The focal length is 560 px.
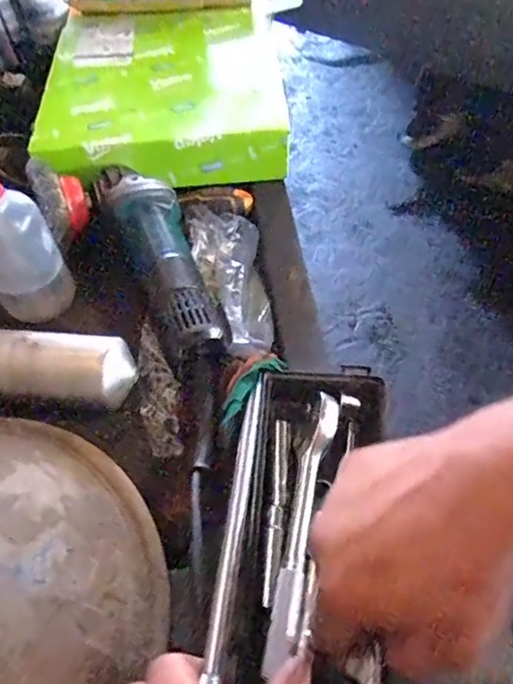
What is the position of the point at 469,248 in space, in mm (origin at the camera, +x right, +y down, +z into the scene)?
(691, -303, 1806)

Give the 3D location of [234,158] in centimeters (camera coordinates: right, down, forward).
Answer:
(-2.3, -19.7, 59.6)

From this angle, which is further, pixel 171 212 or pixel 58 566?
pixel 171 212

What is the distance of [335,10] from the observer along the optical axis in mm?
1564

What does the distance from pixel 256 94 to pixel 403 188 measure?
1.389 meters

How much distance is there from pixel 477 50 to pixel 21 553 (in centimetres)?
160.3

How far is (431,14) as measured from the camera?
1.425 metres

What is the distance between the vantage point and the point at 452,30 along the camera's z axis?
1.434 metres

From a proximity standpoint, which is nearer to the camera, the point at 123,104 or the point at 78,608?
the point at 78,608

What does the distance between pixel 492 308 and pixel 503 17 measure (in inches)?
30.41

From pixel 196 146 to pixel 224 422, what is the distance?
1.036 ft

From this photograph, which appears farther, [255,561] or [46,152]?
[46,152]

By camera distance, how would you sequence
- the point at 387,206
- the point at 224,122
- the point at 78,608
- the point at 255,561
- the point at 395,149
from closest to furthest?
the point at 78,608, the point at 255,561, the point at 224,122, the point at 387,206, the point at 395,149

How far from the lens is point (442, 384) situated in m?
1.526

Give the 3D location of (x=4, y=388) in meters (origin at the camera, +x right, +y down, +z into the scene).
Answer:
(-0.198, 0.036, 0.438)

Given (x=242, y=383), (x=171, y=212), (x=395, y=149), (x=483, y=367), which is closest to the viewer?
(x=242, y=383)

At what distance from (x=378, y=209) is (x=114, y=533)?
1.671 m

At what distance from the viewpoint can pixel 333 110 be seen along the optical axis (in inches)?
91.99

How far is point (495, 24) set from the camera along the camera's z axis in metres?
1.324

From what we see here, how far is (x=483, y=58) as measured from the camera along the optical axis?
4.780ft

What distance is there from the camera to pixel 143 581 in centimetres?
35.9

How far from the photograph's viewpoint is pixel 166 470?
1.413 ft

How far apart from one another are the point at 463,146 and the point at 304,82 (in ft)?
3.202
